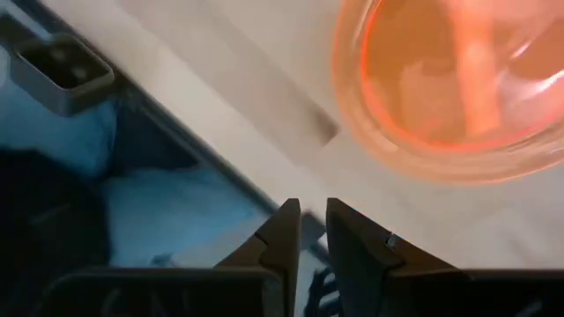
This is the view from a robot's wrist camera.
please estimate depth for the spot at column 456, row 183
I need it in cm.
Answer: 19.2
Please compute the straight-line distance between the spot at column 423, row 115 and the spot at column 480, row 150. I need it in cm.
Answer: 4.2
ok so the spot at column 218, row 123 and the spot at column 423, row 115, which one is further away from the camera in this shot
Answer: spot at column 218, row 123
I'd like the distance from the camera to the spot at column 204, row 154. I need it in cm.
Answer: 24.2
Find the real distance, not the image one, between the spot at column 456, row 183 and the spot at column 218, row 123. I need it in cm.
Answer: 17.8
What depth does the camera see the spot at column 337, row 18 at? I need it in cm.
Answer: 16.3
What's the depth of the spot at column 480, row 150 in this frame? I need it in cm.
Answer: 17.6
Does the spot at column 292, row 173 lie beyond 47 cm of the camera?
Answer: Nope.
